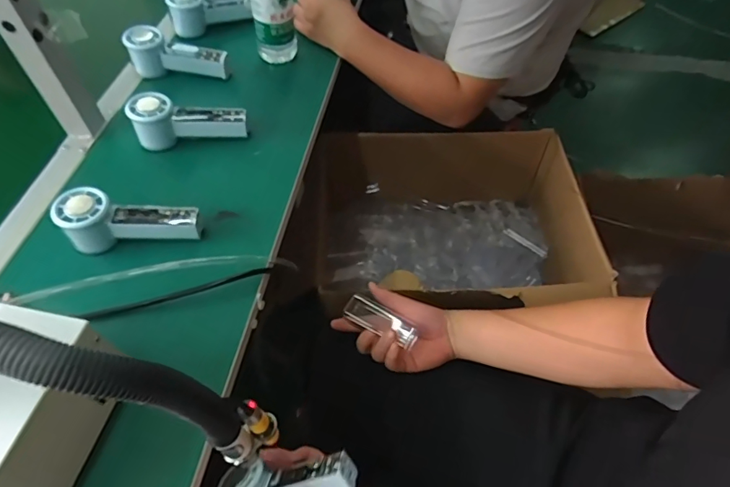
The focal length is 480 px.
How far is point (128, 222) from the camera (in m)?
0.54
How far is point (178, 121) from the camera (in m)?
0.64
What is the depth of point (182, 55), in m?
0.72
